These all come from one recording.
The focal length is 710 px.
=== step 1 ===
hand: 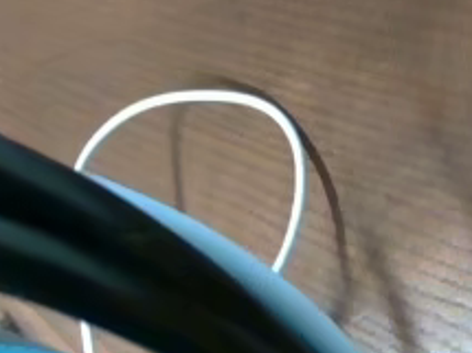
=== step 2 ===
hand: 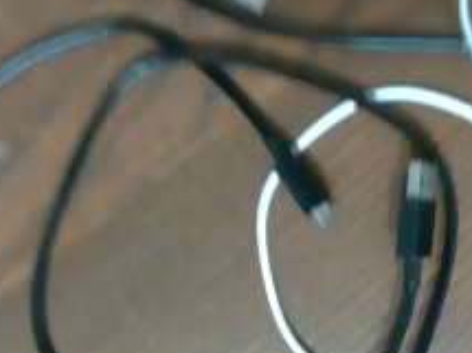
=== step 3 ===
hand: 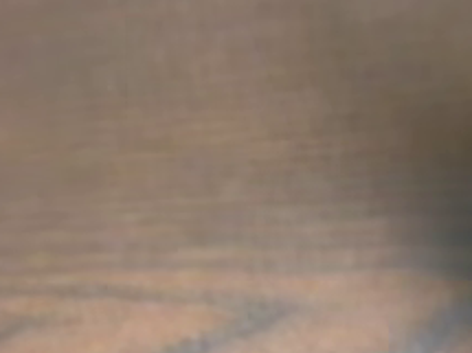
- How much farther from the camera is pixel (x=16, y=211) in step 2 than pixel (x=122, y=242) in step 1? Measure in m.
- 0.199 metres
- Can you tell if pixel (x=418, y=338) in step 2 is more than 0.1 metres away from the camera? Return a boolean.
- True
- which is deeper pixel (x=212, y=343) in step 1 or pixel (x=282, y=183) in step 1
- Pixel (x=282, y=183) in step 1
